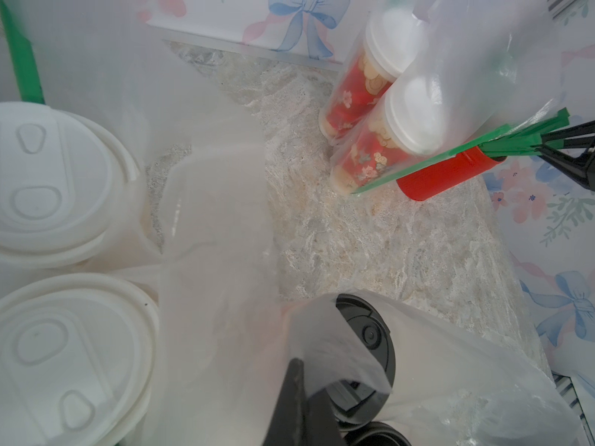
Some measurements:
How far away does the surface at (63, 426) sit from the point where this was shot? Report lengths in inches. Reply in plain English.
From where the picture was taken, the surface at (63, 426) is about 4.6 in away.

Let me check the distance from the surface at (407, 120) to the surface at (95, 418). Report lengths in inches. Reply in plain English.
The direct distance between the surface at (407, 120) and the surface at (95, 418) works out to 12.9 in.

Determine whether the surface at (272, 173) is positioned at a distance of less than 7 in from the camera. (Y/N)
N.

